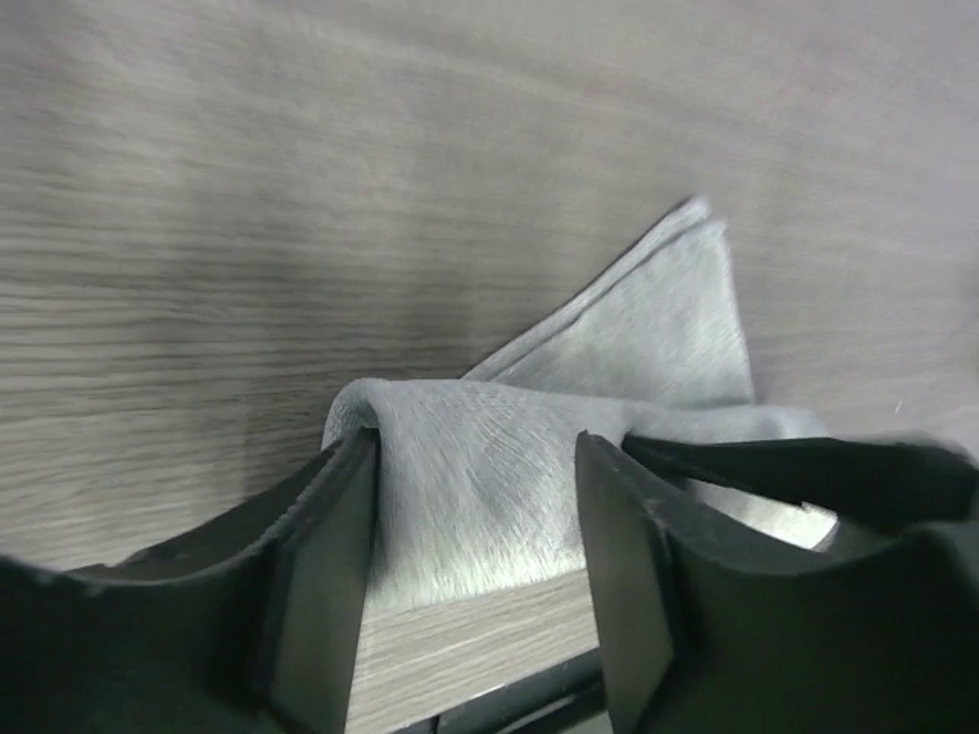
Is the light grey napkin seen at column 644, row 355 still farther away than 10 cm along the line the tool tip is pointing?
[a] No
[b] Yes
a
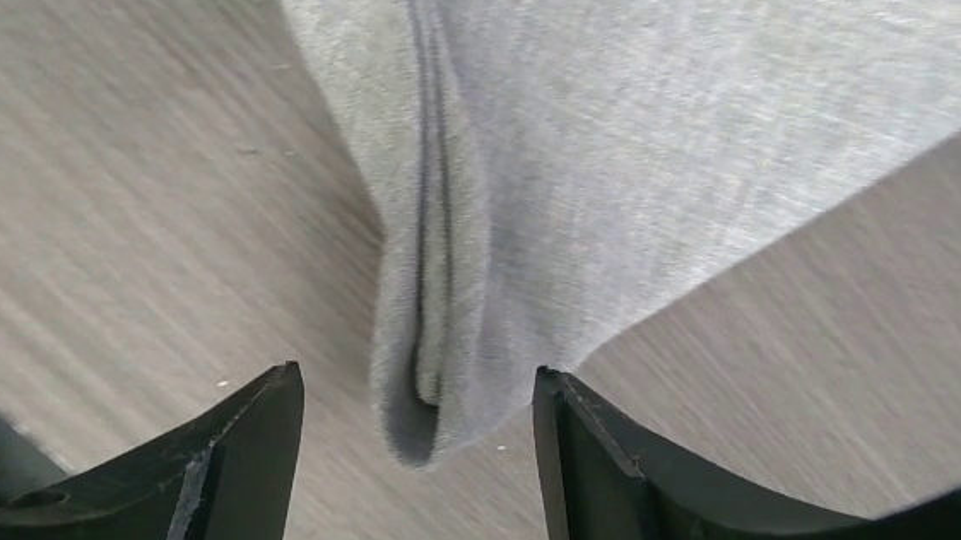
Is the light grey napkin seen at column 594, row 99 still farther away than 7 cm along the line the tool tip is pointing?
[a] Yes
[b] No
a
